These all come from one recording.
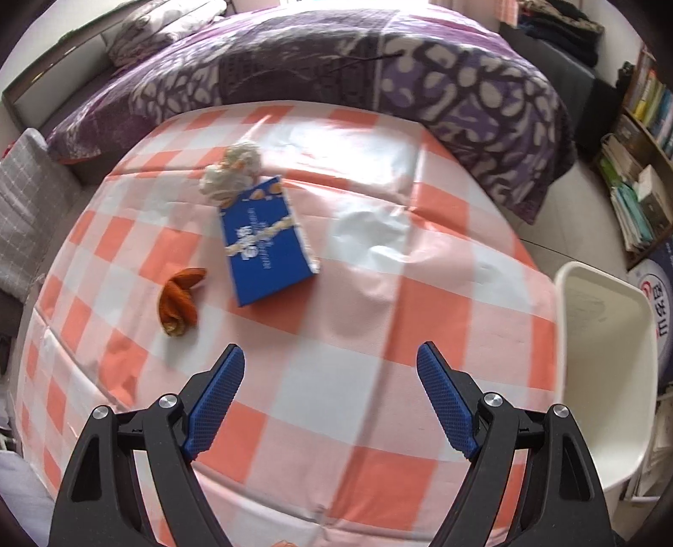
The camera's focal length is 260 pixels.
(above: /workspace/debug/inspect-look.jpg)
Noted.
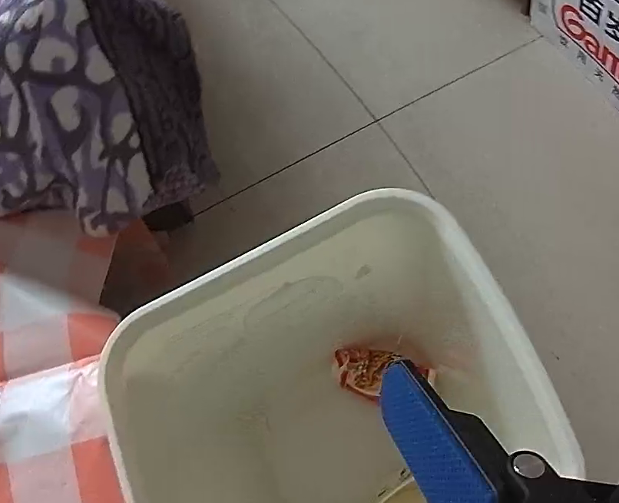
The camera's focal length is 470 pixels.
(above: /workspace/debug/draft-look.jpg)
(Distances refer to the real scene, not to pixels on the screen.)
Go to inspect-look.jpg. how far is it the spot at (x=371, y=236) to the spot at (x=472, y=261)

roughly 81mm

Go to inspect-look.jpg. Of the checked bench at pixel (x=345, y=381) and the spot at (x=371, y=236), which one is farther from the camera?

The spot at (x=371, y=236) is the more distant one.

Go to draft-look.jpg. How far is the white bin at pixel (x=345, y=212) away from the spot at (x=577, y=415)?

~362mm

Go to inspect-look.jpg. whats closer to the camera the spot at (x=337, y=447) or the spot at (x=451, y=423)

The spot at (x=451, y=423) is nearer the lens.

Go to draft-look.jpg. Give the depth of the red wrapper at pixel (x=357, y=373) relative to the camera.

The red wrapper at pixel (x=357, y=373) sits about 429mm away.

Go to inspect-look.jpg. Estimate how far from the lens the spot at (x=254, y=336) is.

It's 166mm away.

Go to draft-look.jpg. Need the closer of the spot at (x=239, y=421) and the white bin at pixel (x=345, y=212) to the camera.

It looks like the white bin at pixel (x=345, y=212) is nearer.

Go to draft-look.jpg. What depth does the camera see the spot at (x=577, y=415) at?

Looks like 419mm.

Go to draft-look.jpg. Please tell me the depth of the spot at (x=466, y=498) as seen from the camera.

Approximately 75mm.

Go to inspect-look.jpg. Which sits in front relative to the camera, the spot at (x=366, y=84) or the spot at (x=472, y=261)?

The spot at (x=472, y=261) is closer to the camera.

